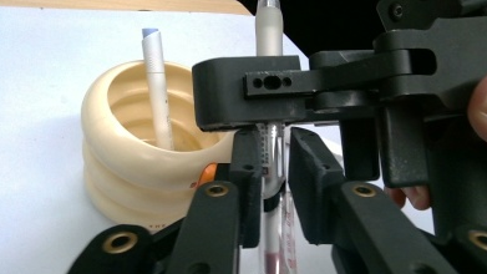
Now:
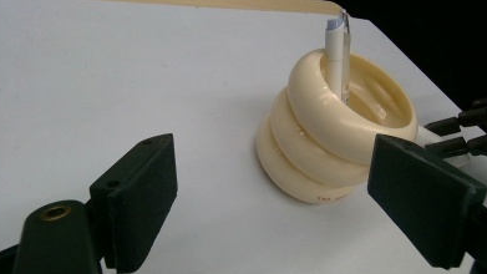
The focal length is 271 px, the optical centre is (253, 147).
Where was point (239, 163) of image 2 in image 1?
[64, 197]
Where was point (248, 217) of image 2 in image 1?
[63, 262]
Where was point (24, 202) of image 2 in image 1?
out of view
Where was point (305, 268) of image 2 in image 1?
out of view
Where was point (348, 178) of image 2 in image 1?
[166, 207]
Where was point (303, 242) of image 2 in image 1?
out of view
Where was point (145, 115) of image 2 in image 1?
out of view
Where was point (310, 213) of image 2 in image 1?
hidden
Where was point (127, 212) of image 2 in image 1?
on the gripper
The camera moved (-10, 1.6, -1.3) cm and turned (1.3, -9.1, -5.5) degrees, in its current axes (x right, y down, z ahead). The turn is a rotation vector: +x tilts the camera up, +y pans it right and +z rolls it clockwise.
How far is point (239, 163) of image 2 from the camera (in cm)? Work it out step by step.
Same point in image 1: (64, 197)
Lens distortion: small
With the camera's turn undone = (64, 197) rotated by (-1.3, 9.1, 5.5) degrees = (118, 184)
Parallax in x = 118 − 239 = -121 px
Pixels from centre = 118 − 253 = -135 px
Depth = (focal length × move right − pixels from centre × move ahead) ÷ parallax = (271 × (-10) − (-135) × (-1.3)) ÷ (-121) = (-2710 − 175.5) ÷ (-121) = -2885.5 ÷ (-121) = 23.8 cm
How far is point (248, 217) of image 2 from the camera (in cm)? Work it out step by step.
Same point in image 1: (63, 262)
Lens distortion: small
With the camera's turn undone = (63, 262) rotated by (-1.3, 9.1, 5.5) degrees = (111, 243)
Parallax in x = 111 − 248 = -137 px
Pixels from centre = 111 − 253 = -142 px
Depth = (focal length × move right − pixels from centre × move ahead) ÷ parallax = (271 × (-10) − (-142) × (-1.3)) ÷ (-137) = (-2710 − 184.6) ÷ (-137) = -2894.6 ÷ (-137) = 21.1 cm
